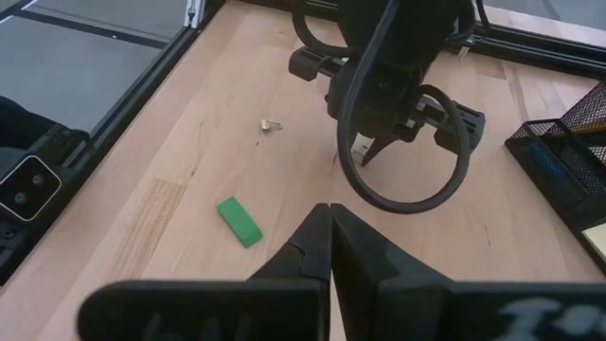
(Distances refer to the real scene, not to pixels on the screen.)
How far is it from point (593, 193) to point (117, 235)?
45.8 cm

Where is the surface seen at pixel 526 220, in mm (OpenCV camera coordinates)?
(237, 55, 322)

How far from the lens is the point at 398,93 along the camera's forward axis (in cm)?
22.6

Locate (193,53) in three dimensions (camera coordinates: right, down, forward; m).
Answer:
(-0.151, -0.159, 0.426)

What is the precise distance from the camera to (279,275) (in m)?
0.059

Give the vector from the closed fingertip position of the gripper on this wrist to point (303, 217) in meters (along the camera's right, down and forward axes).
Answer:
(-0.009, 0.029, 0.187)

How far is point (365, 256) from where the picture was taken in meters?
0.068

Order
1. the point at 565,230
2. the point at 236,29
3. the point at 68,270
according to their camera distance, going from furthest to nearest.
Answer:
the point at 236,29, the point at 565,230, the point at 68,270

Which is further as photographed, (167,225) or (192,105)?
(192,105)

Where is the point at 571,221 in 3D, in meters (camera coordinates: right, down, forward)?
(0.283, 0.056, 0.320)

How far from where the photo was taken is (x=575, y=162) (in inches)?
13.81

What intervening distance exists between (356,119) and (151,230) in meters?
0.203

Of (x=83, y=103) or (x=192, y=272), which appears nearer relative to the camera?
(x=192, y=272)

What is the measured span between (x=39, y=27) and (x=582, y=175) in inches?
91.75

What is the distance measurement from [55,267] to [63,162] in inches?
3.91

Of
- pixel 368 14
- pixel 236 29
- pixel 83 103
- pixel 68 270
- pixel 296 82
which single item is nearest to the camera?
pixel 368 14

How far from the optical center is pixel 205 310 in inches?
1.36

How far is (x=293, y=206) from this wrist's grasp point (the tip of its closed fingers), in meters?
0.195

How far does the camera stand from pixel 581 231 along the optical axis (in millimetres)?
311

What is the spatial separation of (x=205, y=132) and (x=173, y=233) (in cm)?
12.2

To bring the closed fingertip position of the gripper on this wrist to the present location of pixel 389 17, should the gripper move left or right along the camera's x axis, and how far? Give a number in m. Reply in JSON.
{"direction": "right", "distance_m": 0.035}

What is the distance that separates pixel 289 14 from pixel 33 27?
191.3 centimetres

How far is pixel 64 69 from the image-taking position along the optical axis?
1499mm

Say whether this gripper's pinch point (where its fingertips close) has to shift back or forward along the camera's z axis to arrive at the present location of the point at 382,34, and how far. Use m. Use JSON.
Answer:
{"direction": "forward", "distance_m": 0.055}

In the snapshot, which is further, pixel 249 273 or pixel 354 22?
pixel 249 273

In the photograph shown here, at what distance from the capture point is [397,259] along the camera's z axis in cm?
6.7

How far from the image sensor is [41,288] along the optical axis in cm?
23.7
